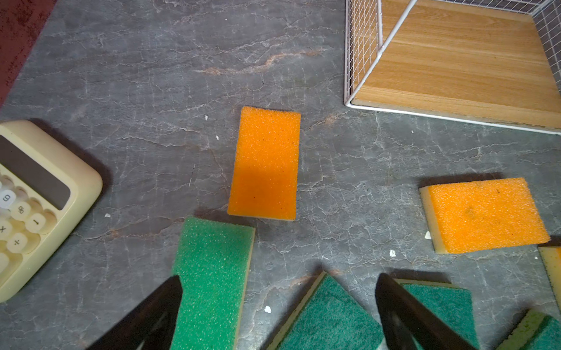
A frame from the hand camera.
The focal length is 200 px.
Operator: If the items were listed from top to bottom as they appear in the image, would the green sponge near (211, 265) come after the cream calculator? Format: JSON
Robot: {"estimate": "yes"}
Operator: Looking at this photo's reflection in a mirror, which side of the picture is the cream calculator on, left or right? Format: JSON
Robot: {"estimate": "right"}
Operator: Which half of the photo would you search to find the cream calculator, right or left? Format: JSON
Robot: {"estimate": "left"}
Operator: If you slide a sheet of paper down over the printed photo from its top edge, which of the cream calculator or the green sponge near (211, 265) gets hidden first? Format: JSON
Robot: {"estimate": "the cream calculator"}
